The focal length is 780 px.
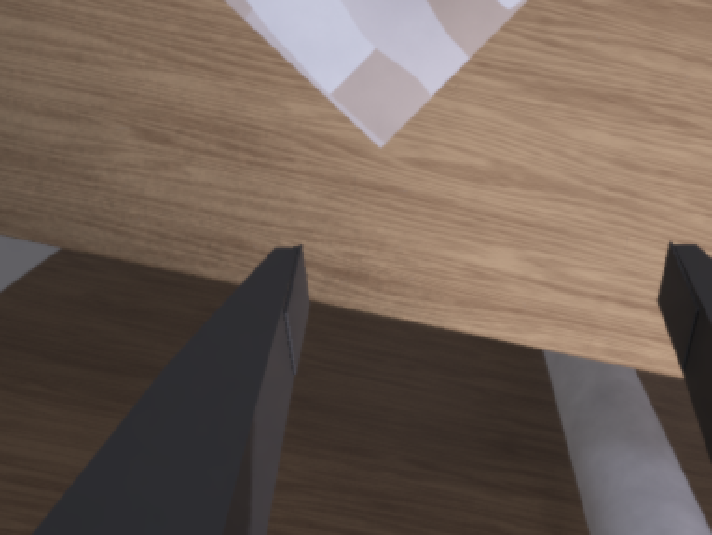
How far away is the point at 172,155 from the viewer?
0.459m

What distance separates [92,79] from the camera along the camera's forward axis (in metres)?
0.448

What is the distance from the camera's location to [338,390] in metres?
0.943

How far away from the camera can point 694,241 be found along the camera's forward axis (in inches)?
17.42

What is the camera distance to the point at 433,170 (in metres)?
0.445

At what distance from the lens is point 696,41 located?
0.401 metres

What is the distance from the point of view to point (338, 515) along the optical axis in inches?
29.52

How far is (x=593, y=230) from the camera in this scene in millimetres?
447

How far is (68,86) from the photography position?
0.451m
